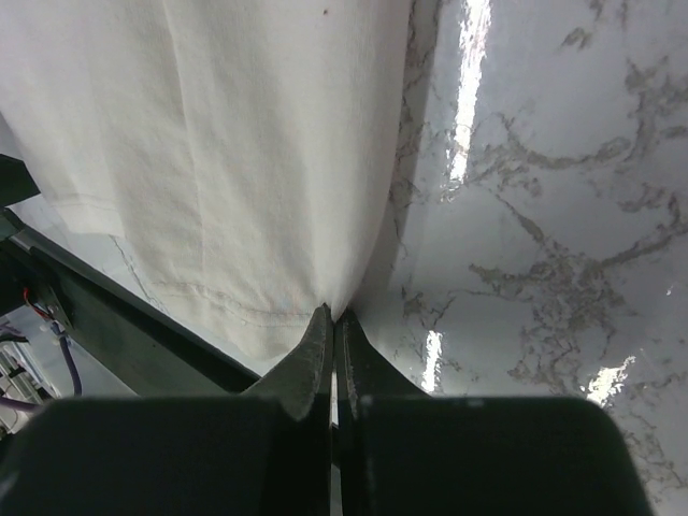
* **range to the spot at pixel (354,149):** 10.5cm.
* **depth reading for the spot at pixel (457,44):** 8.5cm.
* **Distance (the spot at pixel (268,260), the spot at pixel (354,149)):** 6.6cm.
* **more distant of the spot at pixel (654,402) / the spot at pixel (70,142):** The spot at pixel (70,142).
* **sensor-to-spot at pixel (298,32) distance:** 10.0cm.
* **farther from viewpoint the spot at pixel (268,260) vs the spot at pixel (185,227):** The spot at pixel (185,227).
